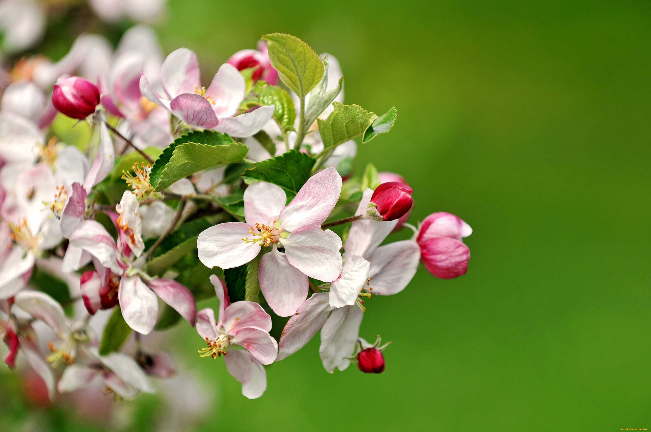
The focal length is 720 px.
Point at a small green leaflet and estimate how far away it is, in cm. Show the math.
Pixel: (194, 157)
Edge pixels: (151, 172), (242, 144)
Apparent size = sqrt((242 - 151)**2 + (172 - 144)**2) = 95 px
True size ~ 2.5 cm
Depth = focal length * true size / apparent size = 720 * 2.5 / 95 = 18.9 cm
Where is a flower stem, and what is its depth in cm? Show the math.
Pixel: (129, 142)
Edge pixels: (104, 122), (153, 162)
Apparent size = sqrt((153 - 104)**2 + (162 - 122)**2) = 63 px
True size ~ 1.9 cm
Depth = focal length * true size / apparent size = 720 * 1.9 / 63 = 21.7 cm
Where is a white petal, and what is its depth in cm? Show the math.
Pixel: (304, 324)
Edge pixels: (276, 360), (327, 293)
Apparent size = sqrt((327 - 276)**2 + (360 - 293)**2) = 84 px
True size ~ 2.3 cm
Depth = focal length * true size / apparent size = 720 * 2.3 / 84 = 19.7 cm
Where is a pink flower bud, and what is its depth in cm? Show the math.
Pixel: (444, 244)
Edge pixels: (439, 212), (449, 278)
Apparent size = sqrt((449 - 439)**2 + (278 - 212)**2) = 67 px
True size ~ 2.0 cm
Depth = focal length * true size / apparent size = 720 * 2.0 / 67 = 21.5 cm
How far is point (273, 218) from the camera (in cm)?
19.5
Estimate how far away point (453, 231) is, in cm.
20.9
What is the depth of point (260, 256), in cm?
19.7
